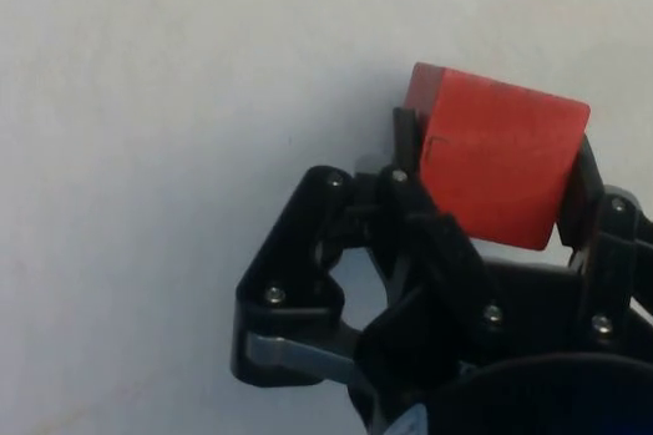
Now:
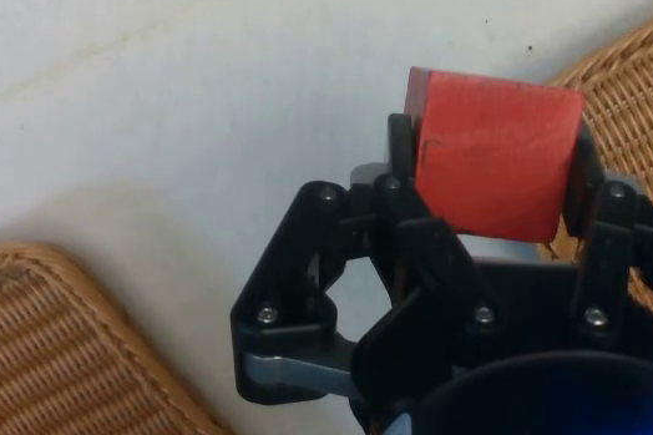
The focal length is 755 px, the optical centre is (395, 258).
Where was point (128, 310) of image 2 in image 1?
out of view
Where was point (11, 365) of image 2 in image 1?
out of view
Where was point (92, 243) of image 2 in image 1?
out of view
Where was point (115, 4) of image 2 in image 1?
[29, 401]
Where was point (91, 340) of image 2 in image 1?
out of view
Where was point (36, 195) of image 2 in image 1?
out of view
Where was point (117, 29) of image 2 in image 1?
[33, 429]
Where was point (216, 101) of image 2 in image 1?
out of view
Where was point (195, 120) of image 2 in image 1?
out of view
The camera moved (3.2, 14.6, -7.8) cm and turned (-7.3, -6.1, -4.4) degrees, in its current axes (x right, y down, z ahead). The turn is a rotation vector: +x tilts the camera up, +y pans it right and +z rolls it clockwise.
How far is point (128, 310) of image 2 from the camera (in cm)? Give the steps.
In image 1: out of view, so can't triangulate
Depth ≈ 50.6 cm
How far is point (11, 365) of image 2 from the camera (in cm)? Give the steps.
In image 1: out of view, so can't triangulate
Depth ≈ 50.7 cm
